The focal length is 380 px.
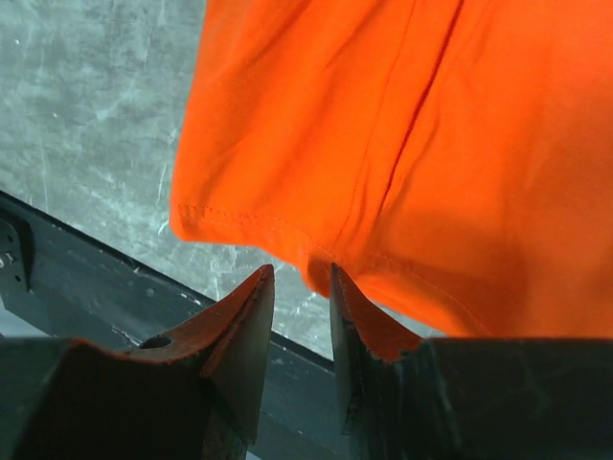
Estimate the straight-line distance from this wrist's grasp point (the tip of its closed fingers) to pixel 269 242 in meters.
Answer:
0.041

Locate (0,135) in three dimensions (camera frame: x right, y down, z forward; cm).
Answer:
(-22.3, -6.6, 26.5)

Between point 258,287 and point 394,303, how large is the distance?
7.9cm

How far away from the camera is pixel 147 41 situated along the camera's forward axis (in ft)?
0.616

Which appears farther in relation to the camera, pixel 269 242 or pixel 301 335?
pixel 301 335

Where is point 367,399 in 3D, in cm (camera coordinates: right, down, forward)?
(0.8, 2.6, 5.7)

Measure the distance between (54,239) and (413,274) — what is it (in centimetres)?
27.1

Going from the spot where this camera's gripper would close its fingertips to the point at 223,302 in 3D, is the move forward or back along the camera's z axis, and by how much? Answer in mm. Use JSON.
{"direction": "back", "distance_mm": 44}

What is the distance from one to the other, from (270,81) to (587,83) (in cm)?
11.0

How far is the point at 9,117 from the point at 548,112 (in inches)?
12.45

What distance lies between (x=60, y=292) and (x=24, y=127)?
0.133 m

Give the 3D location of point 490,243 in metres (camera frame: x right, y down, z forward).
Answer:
(0.071, 0.006, 0.151)

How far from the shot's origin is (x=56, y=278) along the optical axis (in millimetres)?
302

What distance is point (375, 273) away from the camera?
0.172 m

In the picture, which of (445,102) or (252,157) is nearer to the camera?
(445,102)

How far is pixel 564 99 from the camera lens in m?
0.122

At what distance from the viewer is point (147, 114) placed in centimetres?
20.6

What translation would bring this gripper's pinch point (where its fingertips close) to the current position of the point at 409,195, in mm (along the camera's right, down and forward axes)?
(45, -32, 8)

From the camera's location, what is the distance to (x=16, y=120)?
0.825 ft

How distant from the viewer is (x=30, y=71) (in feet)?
0.750

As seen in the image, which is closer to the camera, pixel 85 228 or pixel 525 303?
pixel 525 303

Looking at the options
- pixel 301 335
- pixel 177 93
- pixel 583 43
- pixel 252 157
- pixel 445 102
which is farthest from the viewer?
pixel 301 335

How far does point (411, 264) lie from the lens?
167 millimetres

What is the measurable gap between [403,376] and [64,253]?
0.317 metres

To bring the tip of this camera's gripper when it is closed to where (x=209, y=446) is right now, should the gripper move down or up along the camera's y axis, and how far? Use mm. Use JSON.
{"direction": "down", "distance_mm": 25}

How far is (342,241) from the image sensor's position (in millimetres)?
171

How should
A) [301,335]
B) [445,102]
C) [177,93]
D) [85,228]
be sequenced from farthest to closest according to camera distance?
[85,228] → [301,335] → [177,93] → [445,102]
